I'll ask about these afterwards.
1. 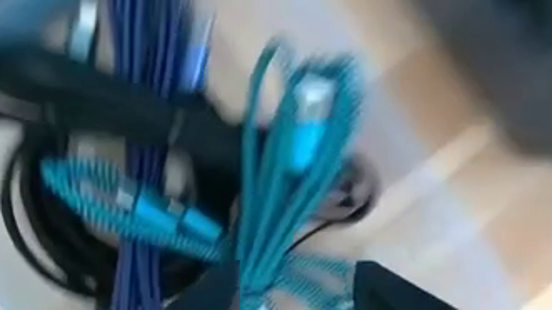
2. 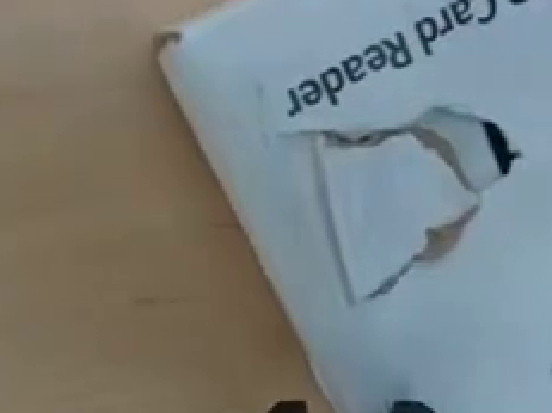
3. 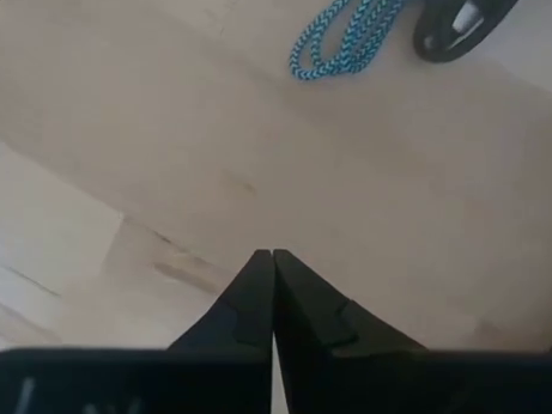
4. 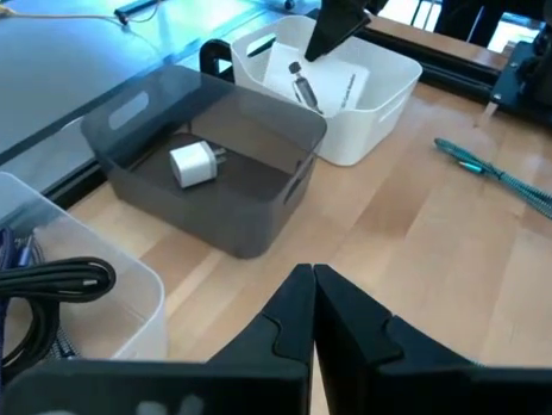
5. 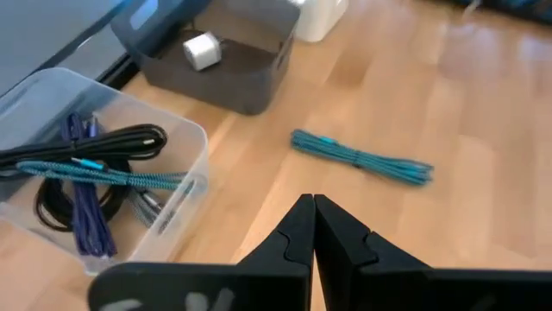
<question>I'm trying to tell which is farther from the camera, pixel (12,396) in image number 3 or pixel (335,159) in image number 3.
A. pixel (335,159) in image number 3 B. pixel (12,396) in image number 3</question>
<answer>A.</answer>
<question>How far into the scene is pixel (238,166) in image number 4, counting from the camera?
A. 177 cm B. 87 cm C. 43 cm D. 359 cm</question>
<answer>C.</answer>
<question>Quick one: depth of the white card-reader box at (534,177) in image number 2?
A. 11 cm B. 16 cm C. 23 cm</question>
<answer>A.</answer>
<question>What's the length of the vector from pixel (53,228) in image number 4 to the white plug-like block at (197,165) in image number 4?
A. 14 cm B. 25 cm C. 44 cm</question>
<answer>A.</answer>
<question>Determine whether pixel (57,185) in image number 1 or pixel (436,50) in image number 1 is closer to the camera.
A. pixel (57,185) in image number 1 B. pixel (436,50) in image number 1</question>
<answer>A.</answer>
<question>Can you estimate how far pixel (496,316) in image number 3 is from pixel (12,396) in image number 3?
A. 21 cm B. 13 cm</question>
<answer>A.</answer>
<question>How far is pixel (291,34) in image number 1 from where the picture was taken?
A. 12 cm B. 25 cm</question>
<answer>B.</answer>
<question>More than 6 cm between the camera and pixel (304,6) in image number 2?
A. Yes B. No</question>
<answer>A.</answer>
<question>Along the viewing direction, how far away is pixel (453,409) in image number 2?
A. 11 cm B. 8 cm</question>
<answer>A.</answer>
